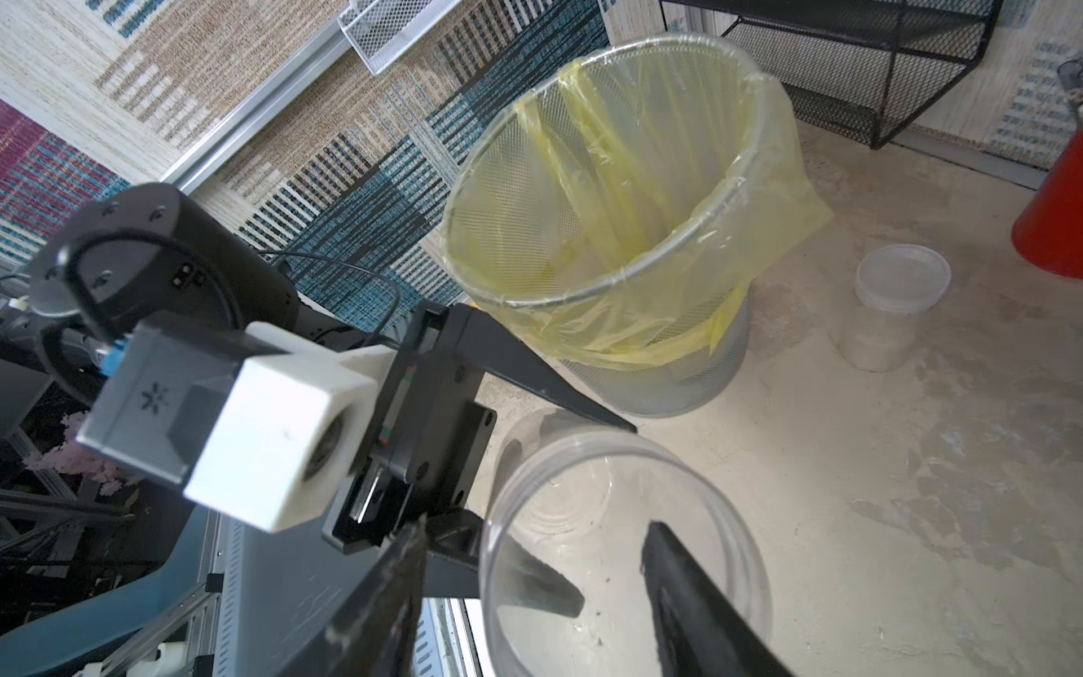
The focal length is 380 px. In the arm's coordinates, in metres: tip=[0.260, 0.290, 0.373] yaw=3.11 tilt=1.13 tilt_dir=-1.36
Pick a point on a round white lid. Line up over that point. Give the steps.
Round white lid: pixel (904, 276)
Spot straight below the gripper: (712, 605)
Error right in the picture ≈ 0.205 m
Error up in the picture ≈ 0.198 m
Picture right, in the arm's axes = (cos(yaw), sin(yaw)) = (cos(3.11), sin(3.11)) = (-1.000, 0.032)
Picture up, in the arm's axes = (-sin(yaw), cos(yaw)) = (-0.032, -1.000)
Move = error right × picture right + error up × picture up = 0.205 × (-1.000, 0.032) + 0.198 × (-0.032, -1.000) = (-0.211, -0.191) m
Goal = tip + move = (0.260, 0.290) + (-0.211, -0.191) = (0.049, 0.099) m
Distance to move = √((-0.211)² + (-0.191)²) = 0.285 m
Already lined up (within 0.02 m)? 0.285 ≥ 0.02, so no
